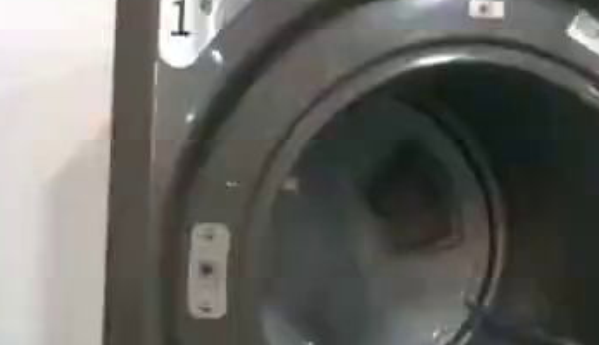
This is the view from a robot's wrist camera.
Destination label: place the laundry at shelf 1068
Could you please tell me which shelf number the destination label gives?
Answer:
The label gives shelf 1068.
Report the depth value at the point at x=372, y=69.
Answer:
about 2.0in
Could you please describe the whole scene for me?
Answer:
The photo is a slightly blurry close-up of a dark grey front-loading machine, like a washer or dryer, with its round opening showing a drum inside. A white label with the number 1 is at the top left of the machine, and a few other pale tags are fixed around the opening. A plain white wall is visible on the left.
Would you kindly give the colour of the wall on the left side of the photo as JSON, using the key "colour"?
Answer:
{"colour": "white"}
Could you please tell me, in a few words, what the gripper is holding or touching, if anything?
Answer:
Nothing that can be clearly seen
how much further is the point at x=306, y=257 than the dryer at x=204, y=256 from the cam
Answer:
about 2.6in
